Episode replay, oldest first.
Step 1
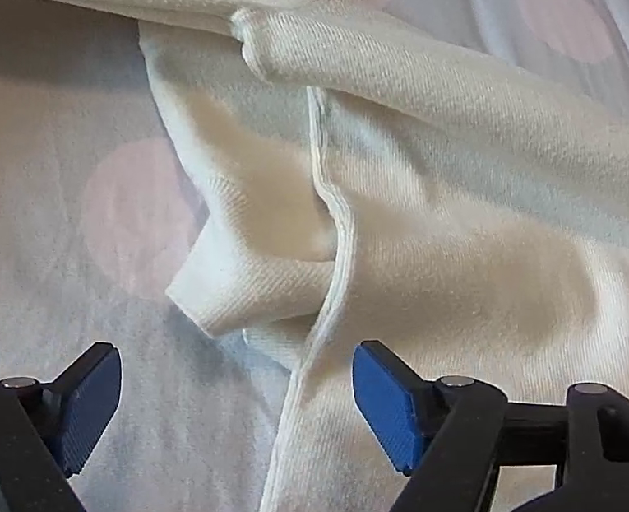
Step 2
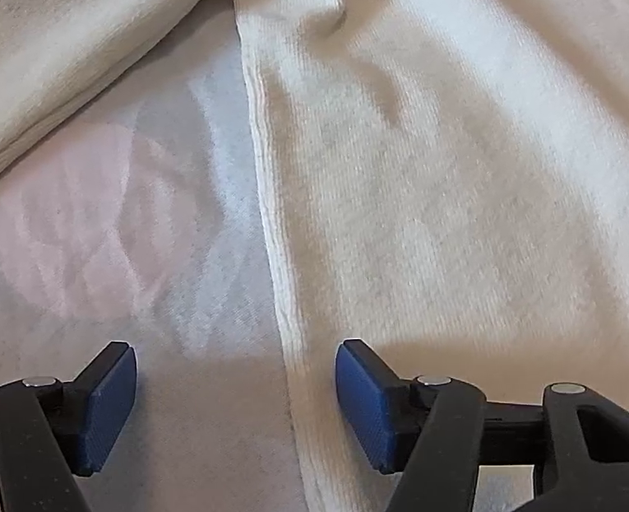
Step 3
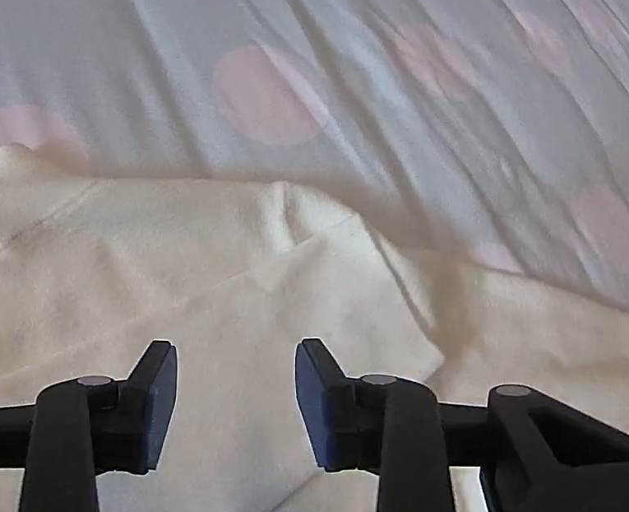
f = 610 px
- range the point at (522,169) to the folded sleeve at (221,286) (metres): 0.238
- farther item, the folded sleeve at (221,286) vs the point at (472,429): folded sleeve at (221,286)
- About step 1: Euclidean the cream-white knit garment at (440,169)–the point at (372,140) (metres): 0.033
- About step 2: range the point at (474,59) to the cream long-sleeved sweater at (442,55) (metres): 0.013
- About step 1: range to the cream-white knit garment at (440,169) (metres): 0.265
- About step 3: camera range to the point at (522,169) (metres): 0.406
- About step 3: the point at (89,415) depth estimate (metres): 0.090
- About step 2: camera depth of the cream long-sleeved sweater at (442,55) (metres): 0.224
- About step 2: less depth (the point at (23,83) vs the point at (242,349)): point at (242,349)
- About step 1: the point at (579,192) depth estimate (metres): 0.251
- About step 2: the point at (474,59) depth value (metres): 0.223
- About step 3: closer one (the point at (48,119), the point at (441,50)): point at (48,119)
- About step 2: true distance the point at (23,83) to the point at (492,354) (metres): 0.185
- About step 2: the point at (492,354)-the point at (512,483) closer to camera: point at (512,483)
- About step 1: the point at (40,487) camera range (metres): 0.068
